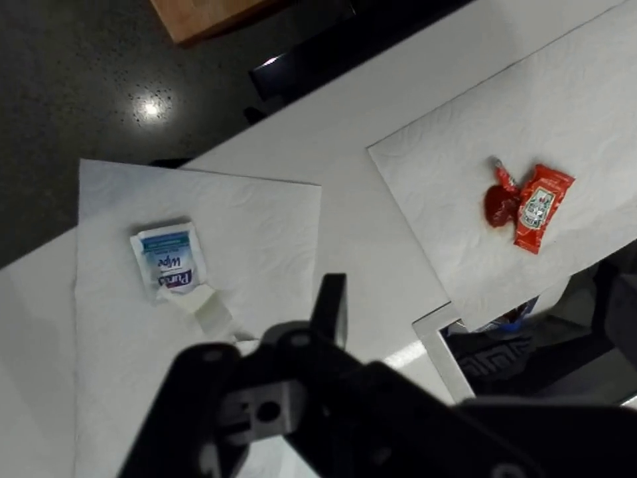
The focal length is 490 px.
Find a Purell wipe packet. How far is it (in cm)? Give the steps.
Position in the image: (167, 249)
Opposite edges: (160, 227), (181, 294)
Span in pixels = sqrt((181 - 160)^2 + (294 - 227)^2) = 70 px
Real span: about 5.5 cm
Depth = focal length * real span / span in pixels = 490 * 5.5 / 70 = 38.5 cm
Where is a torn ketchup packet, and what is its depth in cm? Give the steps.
Position in the image: (545, 190)
Opposite edges: (517, 245), (555, 171)
Span in pixels = sqrt((555 - 517)^2 + (245 - 171)^2) = 83 px
Real span: about 6.8 cm
Depth = focal length * real span / span in pixels = 490 * 6.8 / 83 = 40.1 cm
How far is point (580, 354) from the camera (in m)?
0.609
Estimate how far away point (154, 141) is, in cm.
126.8
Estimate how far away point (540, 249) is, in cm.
41.6
